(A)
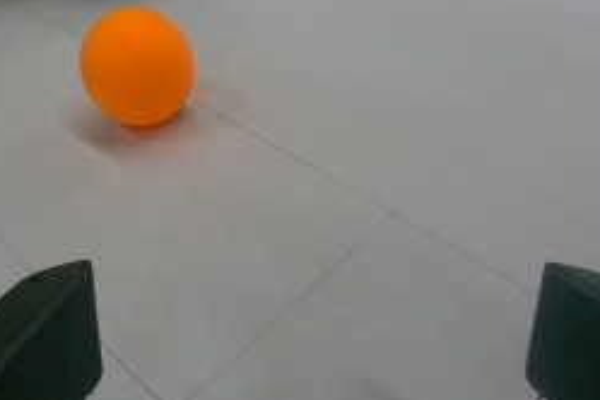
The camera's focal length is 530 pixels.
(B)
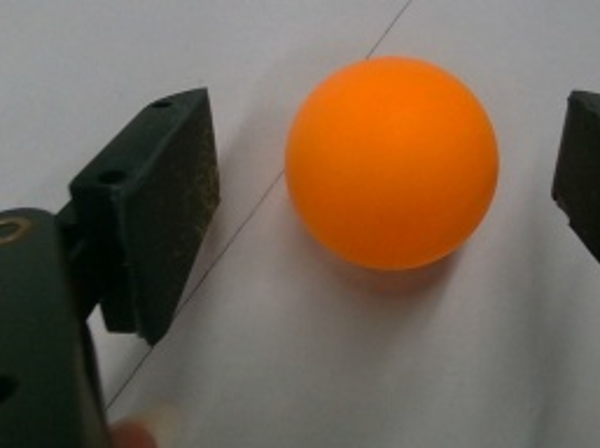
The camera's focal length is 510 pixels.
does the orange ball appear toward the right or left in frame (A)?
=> left
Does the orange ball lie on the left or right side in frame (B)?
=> right
